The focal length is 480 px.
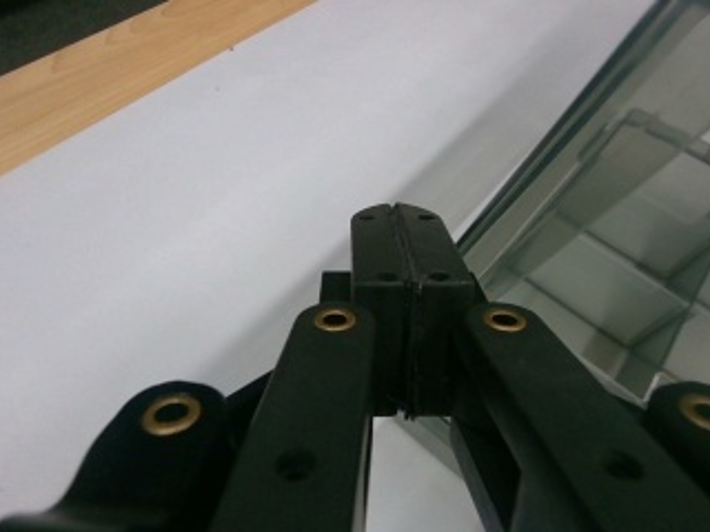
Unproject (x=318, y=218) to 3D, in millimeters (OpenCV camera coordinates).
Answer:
(-18, -24, 239)

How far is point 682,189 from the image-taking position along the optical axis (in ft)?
0.722

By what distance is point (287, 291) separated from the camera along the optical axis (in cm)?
21.6

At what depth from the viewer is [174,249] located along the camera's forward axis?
22.2 cm

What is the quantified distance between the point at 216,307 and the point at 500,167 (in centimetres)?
17.0

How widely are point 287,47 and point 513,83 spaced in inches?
5.85

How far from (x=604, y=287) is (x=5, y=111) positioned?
0.339 m

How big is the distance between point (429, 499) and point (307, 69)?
0.817ft

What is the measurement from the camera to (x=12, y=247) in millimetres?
216

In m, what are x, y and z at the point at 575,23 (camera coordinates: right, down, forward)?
(0.167, -0.184, 0.359)

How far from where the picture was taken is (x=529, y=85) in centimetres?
31.1

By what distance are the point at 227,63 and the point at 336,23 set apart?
85 millimetres

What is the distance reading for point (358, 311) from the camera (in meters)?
0.081

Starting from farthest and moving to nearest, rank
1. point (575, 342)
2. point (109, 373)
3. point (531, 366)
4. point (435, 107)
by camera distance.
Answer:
point (435, 107) → point (575, 342) → point (109, 373) → point (531, 366)

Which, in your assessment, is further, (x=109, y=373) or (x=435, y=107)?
(x=435, y=107)

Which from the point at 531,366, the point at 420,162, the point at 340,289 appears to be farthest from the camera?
the point at 420,162

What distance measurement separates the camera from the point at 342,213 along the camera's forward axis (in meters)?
0.242

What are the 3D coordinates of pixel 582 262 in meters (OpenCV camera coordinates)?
(0.094, -0.001, 0.198)

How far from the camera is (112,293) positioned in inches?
8.17

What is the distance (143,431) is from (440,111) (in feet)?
0.881

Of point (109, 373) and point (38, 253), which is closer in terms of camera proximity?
point (109, 373)

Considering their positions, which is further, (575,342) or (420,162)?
(420,162)

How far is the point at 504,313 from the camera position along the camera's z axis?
0.080 metres
